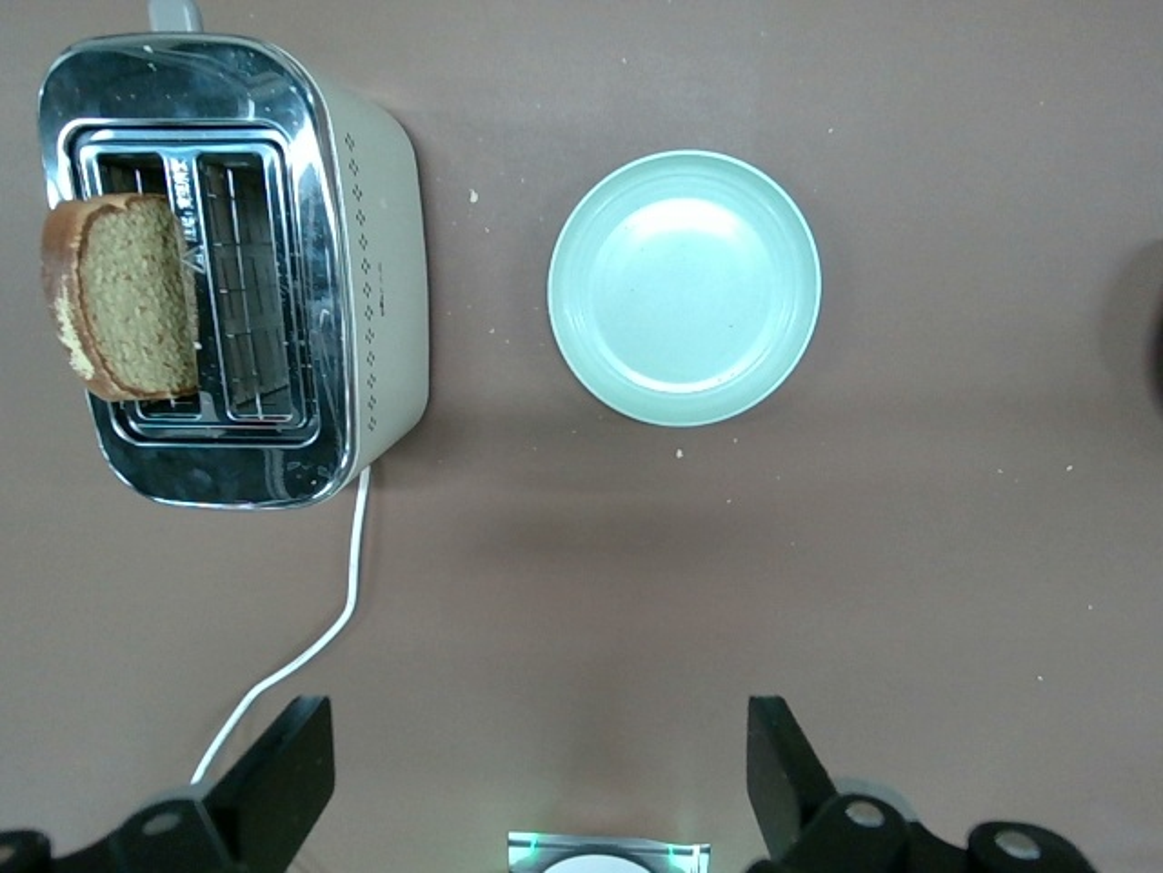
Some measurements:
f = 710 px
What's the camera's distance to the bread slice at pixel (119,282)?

34.7 centimetres

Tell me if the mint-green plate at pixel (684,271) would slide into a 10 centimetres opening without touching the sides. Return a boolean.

false

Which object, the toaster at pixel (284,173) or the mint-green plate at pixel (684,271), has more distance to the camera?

the mint-green plate

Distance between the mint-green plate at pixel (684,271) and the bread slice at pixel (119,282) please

35.7 centimetres

